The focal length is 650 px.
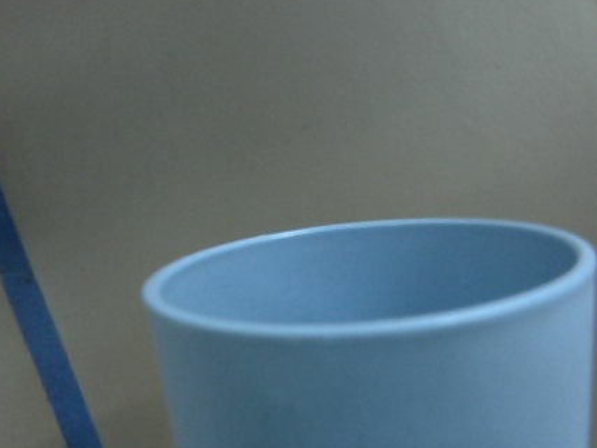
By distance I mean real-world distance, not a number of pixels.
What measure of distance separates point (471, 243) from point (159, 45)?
13.1 cm

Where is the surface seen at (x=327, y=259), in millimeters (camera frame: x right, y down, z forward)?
(7, 9, 163)

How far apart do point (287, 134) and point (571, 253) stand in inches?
4.20

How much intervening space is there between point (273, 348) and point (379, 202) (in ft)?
0.47

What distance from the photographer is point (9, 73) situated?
22.2 cm

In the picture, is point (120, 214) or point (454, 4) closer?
point (120, 214)

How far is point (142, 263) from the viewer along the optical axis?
0.712 ft

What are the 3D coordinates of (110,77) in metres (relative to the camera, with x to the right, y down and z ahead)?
(-0.063, -0.049, 0.226)

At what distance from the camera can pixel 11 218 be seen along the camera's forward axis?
21.4 cm

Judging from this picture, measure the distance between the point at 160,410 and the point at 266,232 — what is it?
6.8cm

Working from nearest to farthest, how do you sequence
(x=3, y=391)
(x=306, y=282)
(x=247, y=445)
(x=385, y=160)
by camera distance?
(x=247, y=445), (x=306, y=282), (x=3, y=391), (x=385, y=160)

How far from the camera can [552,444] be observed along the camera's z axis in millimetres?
113

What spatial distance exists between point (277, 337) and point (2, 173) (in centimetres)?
15.4

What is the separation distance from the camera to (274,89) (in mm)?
234

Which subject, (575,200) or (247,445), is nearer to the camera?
(247,445)

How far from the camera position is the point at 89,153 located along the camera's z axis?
221 millimetres

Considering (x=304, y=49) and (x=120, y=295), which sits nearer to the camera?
(x=120, y=295)

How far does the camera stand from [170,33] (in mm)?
232

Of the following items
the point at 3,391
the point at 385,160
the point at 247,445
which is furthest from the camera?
the point at 385,160

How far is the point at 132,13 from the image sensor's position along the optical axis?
9.11 inches

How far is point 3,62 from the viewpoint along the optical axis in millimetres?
222

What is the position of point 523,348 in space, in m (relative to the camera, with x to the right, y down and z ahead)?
(0.039, 0.021, 0.110)

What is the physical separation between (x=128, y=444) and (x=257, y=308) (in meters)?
0.08
